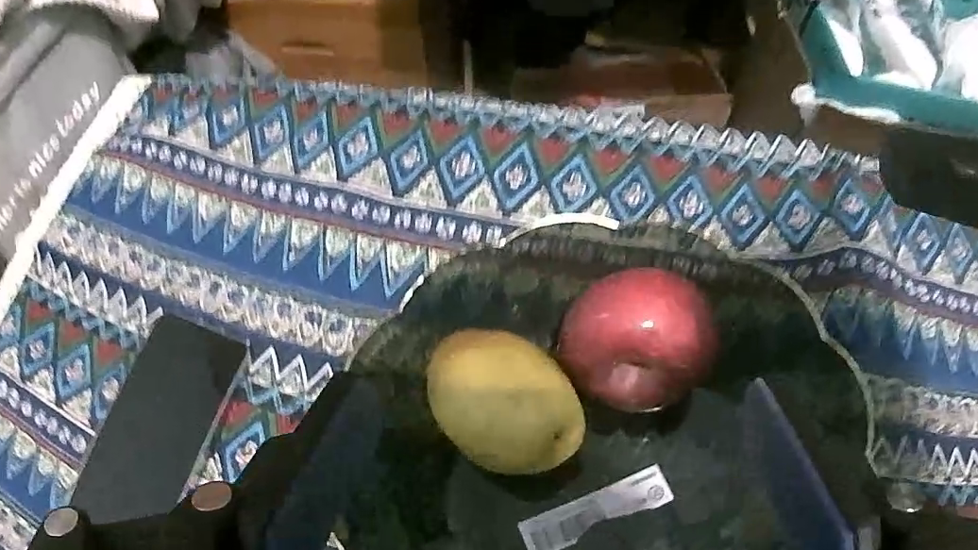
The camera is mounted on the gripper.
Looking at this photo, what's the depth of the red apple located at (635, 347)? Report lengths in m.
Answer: I'd say 0.254 meters.
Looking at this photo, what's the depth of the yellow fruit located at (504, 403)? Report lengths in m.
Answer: I'd say 0.234 meters.
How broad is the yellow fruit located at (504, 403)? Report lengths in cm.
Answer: About 7.6 centimeters.
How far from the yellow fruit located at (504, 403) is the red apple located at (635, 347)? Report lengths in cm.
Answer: Around 6.4 centimeters.
